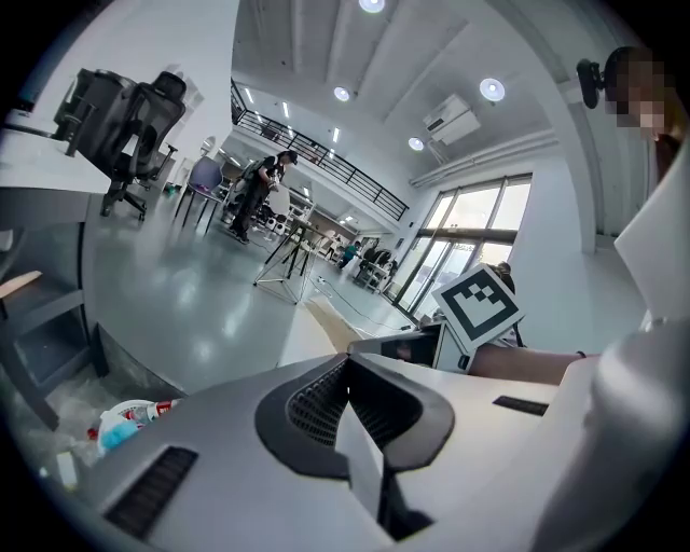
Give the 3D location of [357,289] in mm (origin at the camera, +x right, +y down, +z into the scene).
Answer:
(247, 372, 3829)

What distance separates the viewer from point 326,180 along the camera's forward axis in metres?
5.253

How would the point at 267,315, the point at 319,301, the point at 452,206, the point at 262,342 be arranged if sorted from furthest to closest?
the point at 452,206
the point at 267,315
the point at 262,342
the point at 319,301

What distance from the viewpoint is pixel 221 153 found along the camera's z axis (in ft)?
16.337

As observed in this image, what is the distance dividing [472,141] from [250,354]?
6.166 m

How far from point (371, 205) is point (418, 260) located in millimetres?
2675

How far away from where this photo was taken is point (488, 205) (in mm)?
3020

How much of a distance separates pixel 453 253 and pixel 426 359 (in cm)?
428.9

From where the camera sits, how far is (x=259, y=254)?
2.076m

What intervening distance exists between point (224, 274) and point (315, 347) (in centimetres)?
129.2

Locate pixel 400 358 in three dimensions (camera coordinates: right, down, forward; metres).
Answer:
(0.055, 0.087, 0.151)

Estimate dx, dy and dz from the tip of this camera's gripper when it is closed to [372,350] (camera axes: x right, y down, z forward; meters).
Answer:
(0.020, 0.032, 0.060)

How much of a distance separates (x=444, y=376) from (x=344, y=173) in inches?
259.14

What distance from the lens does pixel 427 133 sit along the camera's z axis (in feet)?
12.798

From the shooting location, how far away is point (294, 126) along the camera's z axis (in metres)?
5.416

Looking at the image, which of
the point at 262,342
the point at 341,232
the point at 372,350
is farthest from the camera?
the point at 341,232

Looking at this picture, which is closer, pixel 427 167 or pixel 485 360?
pixel 485 360

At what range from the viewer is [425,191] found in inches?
218.28

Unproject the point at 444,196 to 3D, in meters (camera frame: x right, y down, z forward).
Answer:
(3.359, -2.653, 4.823)

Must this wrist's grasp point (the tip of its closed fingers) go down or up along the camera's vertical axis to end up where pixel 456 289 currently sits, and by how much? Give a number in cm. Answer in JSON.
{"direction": "up", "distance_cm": 3.9}

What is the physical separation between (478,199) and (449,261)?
1925 mm

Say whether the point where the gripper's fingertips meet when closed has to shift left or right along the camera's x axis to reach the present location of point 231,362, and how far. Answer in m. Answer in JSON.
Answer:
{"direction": "left", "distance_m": 0.509}

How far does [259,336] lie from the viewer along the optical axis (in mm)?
818

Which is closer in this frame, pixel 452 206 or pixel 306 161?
pixel 452 206

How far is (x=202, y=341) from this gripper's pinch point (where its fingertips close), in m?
0.830

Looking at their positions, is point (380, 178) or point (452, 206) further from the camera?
point (380, 178)

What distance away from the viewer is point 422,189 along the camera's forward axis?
19.030ft
